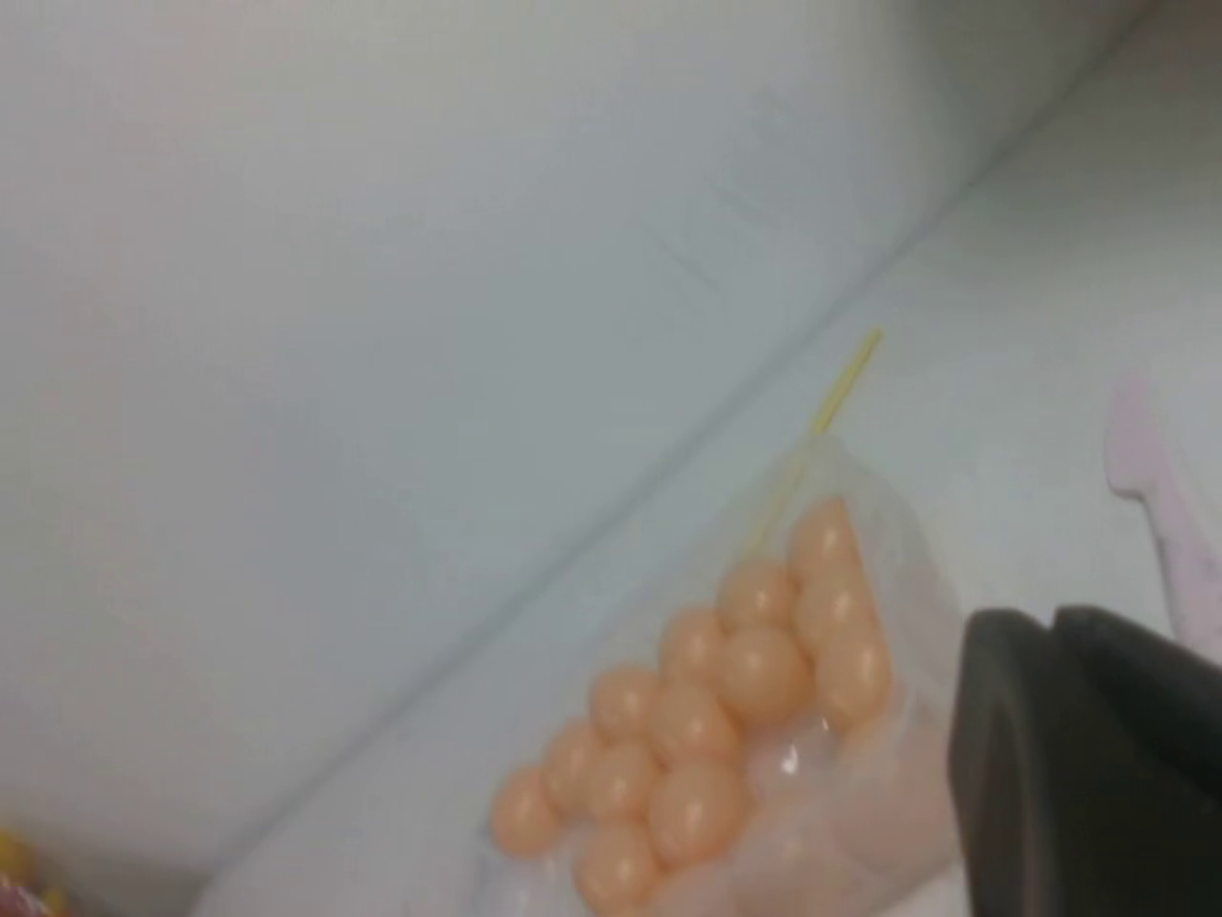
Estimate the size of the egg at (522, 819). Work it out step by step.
True span ≈ 4.4 cm
Edges: (506, 778), (537, 854)
Span in the image = √((537 − 506)² + (854 − 778)²) = 82 px
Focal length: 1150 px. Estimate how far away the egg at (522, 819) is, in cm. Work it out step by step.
Depth = focal length × true span / span in the image = 1150 × 4.4 / 82 = 61.7 cm
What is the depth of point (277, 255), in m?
0.727
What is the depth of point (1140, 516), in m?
0.421
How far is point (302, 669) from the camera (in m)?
0.928
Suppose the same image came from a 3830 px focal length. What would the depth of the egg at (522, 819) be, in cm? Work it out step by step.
Depth = focal length × true span / span in the image = 3830 × 4.4 / 82 = 205.5 cm
